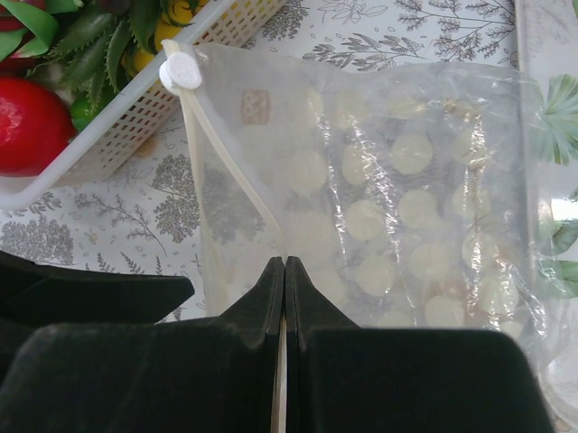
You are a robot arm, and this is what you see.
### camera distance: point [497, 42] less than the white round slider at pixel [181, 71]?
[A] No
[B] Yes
A

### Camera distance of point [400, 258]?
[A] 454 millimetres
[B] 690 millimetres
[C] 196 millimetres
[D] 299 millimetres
D

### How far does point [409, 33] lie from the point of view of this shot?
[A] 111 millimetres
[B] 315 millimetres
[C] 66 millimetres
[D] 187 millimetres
B

